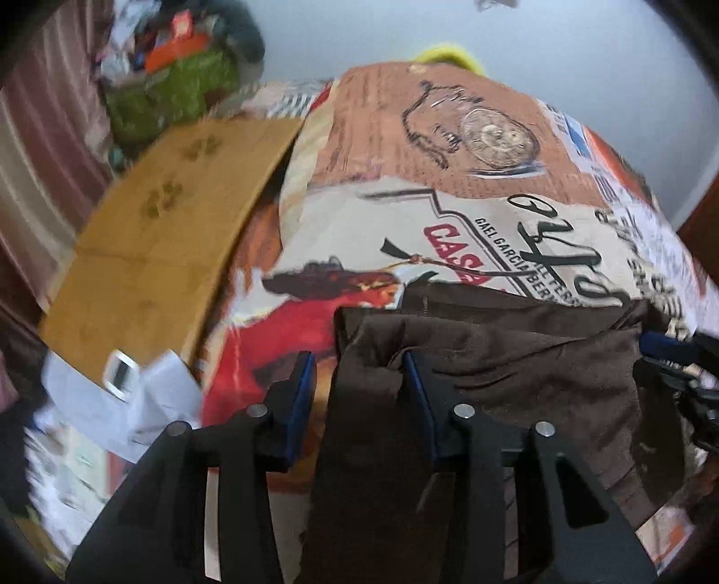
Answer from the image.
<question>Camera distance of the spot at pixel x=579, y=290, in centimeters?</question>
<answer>18.5 cm</answer>
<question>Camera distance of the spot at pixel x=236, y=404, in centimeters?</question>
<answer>11.7 cm</answer>
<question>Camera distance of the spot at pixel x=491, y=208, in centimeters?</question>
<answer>28.1 cm</answer>
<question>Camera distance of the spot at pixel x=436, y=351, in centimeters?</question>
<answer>12.7 cm</answer>
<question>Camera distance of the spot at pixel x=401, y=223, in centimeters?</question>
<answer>26.2 cm</answer>
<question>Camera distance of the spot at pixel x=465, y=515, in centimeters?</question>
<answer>4.1 cm</answer>
